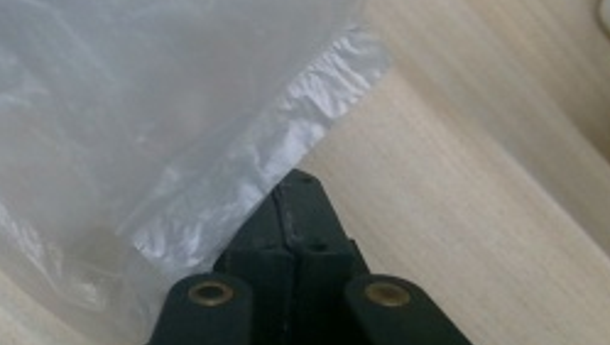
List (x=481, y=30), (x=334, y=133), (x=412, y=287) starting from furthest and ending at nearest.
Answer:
(x=481, y=30) > (x=334, y=133) > (x=412, y=287)

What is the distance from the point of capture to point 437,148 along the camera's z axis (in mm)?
129

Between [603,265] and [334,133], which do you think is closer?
[334,133]

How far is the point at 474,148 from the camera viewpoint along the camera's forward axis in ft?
0.431

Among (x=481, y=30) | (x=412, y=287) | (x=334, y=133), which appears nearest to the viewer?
(x=412, y=287)

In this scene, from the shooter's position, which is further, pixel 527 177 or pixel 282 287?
pixel 527 177

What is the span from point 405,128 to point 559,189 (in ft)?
0.135

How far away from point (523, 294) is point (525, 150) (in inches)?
1.33

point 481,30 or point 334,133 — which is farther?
point 481,30

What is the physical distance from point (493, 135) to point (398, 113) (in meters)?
0.024

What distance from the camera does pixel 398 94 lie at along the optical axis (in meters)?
0.127

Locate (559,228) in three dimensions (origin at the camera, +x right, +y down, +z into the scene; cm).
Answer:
(5.9, 1.3, 13.6)

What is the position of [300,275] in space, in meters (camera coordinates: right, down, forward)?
(-0.001, 0.015, 0.078)

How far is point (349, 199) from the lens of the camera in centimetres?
12.2

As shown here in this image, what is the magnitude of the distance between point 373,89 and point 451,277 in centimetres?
4.6

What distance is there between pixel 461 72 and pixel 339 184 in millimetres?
40

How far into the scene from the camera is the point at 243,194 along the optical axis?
9.3cm

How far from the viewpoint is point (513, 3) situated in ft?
0.450

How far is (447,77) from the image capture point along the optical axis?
13.1 cm

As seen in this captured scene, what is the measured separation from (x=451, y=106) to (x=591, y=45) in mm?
41

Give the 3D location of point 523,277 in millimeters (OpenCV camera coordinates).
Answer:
(50, 25, 133)

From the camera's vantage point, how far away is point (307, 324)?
79 mm

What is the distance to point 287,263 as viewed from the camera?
0.258 ft
